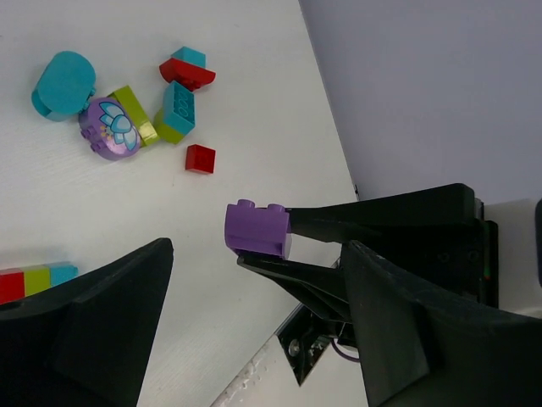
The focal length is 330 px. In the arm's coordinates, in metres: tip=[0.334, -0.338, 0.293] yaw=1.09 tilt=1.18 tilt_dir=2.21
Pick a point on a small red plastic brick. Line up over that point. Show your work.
Small red plastic brick: at (200, 157)
Spot straight below the gripper: (70, 243)
Gap right in the picture: about 0.133 m
Gap up in the picture: about 0.108 m
Picture right, in the arm's axes = (cos(yaw), sin(yaw)) = (cos(1.09), sin(1.09)) = (0.462, 0.887)
Picture up, in the arm's axes = (-sin(yaw), cos(yaw)) = (-0.887, 0.462)
Move = gap right * picture right + gap up * picture up = 0.133 * (0.462, 0.887) + 0.108 * (-0.887, 0.462) = (-0.034, 0.168) m
Target = tip + move = (0.334, -0.338) + (-0.034, 0.168) = (0.300, -0.170) m
Length of the move = sqrt((-0.034)^2 + 0.168^2) = 0.171 m
Already lined up (within 0.02 m)? 0.171 >= 0.02, so no
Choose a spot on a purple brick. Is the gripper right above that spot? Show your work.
Purple brick: at (252, 229)
Spot straight below the gripper: (70, 243)
Gap right in the picture: about 0.014 m
Gap up in the picture: about 0.008 m
Picture right, in the arm's axes = (cos(yaw), sin(yaw)) = (cos(1.09), sin(1.09)) = (0.462, 0.887)
Picture up, in the arm's axes = (-sin(yaw), cos(yaw)) = (-0.887, 0.462)
Move = gap right * picture right + gap up * picture up = 0.014 * (0.462, 0.887) + 0.008 * (-0.887, 0.462) = (-0.001, 0.016) m
Target = tip + move = (0.334, -0.338) + (-0.001, 0.016) = (0.333, -0.322) m
Length of the move = sqrt((-0.001)^2 + 0.016^2) = 0.016 m
Lined up (within 0.02 m)? 0.016 < 0.02, so yes
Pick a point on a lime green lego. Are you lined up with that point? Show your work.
Lime green lego: at (123, 95)
Spot straight below the gripper: (70, 243)
Gap right in the picture: about 0.029 m
Gap up in the picture: about 0.152 m
Picture right, in the arm's axes = (cos(yaw), sin(yaw)) = (cos(1.09), sin(1.09)) = (0.462, 0.887)
Picture up, in the arm's axes = (-sin(yaw), cos(yaw)) = (-0.887, 0.462)
Move = gap right * picture right + gap up * picture up = 0.029 * (0.462, 0.887) + 0.152 * (-0.887, 0.462) = (-0.121, 0.096) m
Target = tip + move = (0.334, -0.338) + (-0.121, 0.096) = (0.213, -0.242) m
Length of the move = sqrt((-0.121)^2 + 0.096^2) = 0.154 m
Lined up (within 0.02 m)? 0.154 >= 0.02, so no
